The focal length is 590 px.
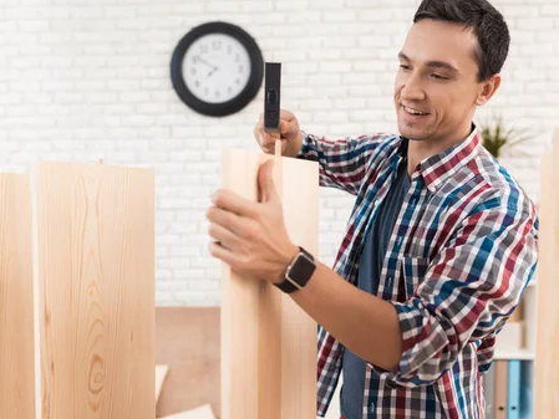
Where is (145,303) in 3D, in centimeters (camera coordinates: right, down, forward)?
(-27, 19, 120)

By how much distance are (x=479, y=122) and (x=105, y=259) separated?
2633mm

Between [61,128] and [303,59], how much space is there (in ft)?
4.75

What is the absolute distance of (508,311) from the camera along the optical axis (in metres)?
1.02

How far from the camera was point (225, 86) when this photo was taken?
3.32 metres

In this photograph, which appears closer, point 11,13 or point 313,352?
point 313,352

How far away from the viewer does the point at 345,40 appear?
3.27 m

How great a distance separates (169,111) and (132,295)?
2.35 metres

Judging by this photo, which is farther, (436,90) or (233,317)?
(436,90)

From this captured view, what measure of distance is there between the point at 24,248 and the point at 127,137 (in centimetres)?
225

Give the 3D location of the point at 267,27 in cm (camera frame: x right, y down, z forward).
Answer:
(-7, -102, 330)

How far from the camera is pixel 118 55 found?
11.0 feet

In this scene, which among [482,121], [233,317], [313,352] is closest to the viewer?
[233,317]

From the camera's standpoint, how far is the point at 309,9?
10.7 ft

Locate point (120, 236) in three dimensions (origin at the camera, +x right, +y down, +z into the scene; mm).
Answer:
(-310, 54, 1143)

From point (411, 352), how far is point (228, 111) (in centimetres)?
257

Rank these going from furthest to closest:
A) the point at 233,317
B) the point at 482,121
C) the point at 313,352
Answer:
the point at 482,121 > the point at 313,352 > the point at 233,317

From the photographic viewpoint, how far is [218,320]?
320 cm

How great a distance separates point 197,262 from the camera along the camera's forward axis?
340cm

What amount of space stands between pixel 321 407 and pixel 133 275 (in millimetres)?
548

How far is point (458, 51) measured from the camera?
3.75ft

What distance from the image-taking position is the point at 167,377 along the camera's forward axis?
3060 mm

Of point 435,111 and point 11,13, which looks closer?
point 435,111
